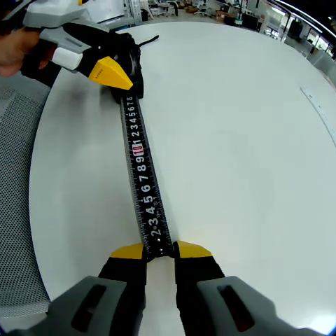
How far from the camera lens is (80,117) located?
17.9 centimetres

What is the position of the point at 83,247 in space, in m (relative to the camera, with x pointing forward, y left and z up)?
(0.121, 0.089, -0.084)

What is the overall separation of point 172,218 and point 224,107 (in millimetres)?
154

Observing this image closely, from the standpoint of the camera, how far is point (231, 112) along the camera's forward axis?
6.84 inches

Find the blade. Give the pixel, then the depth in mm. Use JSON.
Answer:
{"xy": [143, 188], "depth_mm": 126}

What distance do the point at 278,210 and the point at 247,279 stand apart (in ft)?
0.272

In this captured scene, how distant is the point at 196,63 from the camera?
216 millimetres

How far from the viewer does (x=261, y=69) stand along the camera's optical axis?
0.732ft

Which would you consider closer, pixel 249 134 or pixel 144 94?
pixel 249 134

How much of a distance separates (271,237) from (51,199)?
0.856 feet

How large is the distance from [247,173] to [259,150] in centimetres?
3.8

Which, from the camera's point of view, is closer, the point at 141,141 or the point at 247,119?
the point at 141,141

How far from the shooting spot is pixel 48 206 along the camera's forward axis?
13.6 centimetres

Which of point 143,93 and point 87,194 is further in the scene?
point 143,93

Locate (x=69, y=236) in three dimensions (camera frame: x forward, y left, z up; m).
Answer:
(0.125, 0.110, -0.075)

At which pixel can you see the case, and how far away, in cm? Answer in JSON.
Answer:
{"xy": [125, 52], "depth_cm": 12.7}

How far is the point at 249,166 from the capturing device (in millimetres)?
148

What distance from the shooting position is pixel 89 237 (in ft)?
0.411

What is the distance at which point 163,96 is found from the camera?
0.605ft
